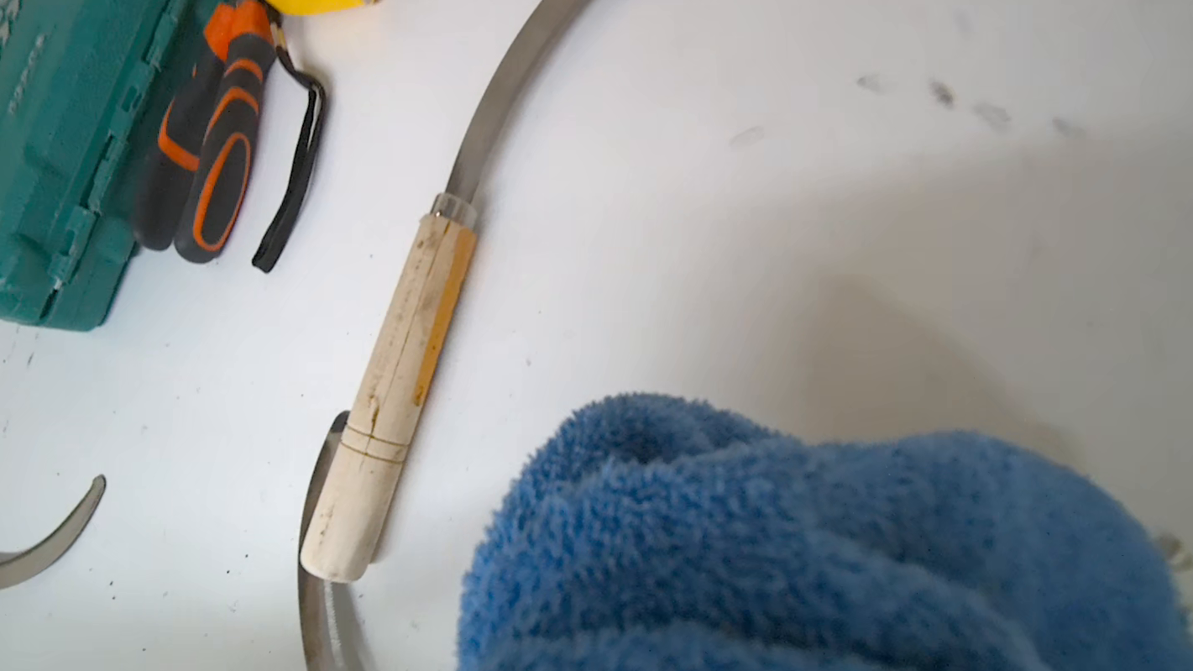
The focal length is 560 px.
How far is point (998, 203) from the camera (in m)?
0.150
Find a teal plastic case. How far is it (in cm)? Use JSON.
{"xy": [4, 181], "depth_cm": 26.6}
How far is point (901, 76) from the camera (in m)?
0.165
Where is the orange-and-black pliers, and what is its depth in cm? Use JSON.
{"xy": [239, 41], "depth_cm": 27.0}
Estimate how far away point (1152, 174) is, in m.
0.138
